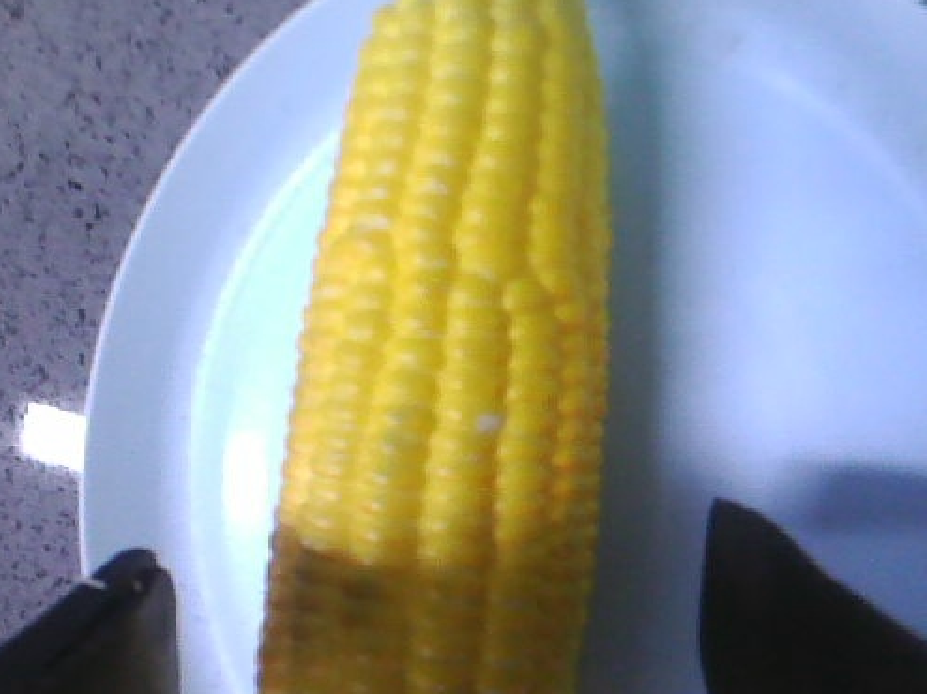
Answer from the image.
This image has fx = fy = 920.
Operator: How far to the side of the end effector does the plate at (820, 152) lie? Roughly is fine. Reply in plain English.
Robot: Centering the tool tip on the plate calls for a sideways translation of 5 centimeters to the right.
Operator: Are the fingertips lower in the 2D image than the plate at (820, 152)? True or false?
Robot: True.
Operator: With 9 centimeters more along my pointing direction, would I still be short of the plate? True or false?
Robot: false
